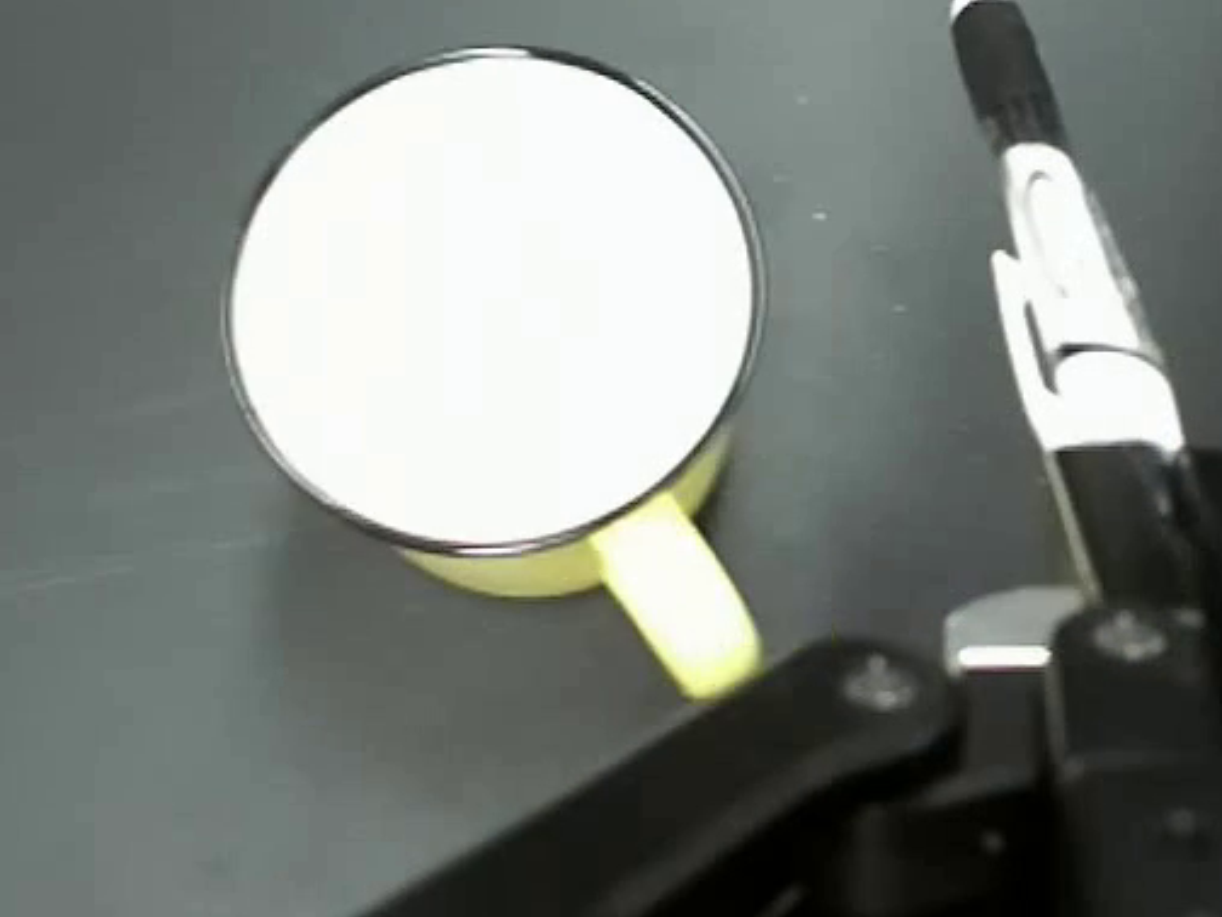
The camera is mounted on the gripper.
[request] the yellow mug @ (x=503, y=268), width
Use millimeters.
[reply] roughly 94 millimeters
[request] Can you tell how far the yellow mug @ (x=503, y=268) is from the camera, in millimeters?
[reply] roughly 318 millimeters
